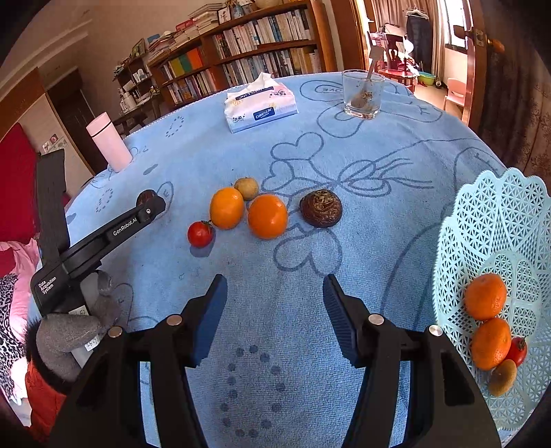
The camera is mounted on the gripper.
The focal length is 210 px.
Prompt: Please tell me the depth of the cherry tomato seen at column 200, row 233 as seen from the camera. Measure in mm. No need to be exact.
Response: 202

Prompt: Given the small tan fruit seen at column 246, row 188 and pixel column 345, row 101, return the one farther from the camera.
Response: pixel column 345, row 101

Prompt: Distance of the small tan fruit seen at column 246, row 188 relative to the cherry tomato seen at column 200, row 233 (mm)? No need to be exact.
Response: 69

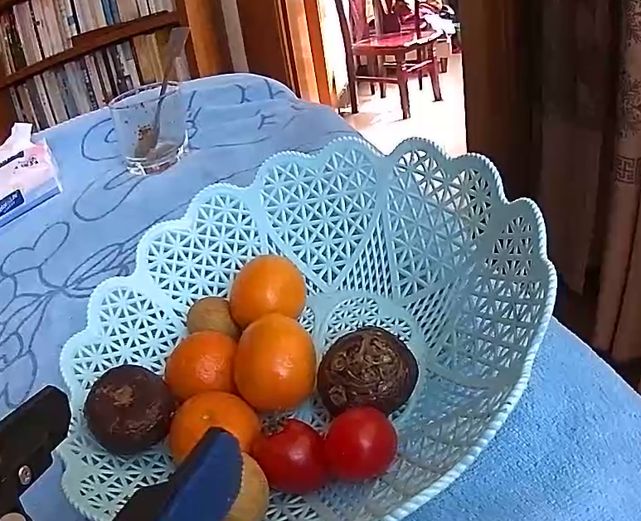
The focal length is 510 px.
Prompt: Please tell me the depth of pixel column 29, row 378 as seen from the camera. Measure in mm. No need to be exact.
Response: 274

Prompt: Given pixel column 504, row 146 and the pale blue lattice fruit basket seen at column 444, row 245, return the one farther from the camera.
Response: pixel column 504, row 146

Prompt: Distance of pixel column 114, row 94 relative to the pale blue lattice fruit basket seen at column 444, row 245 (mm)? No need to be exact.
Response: 1475

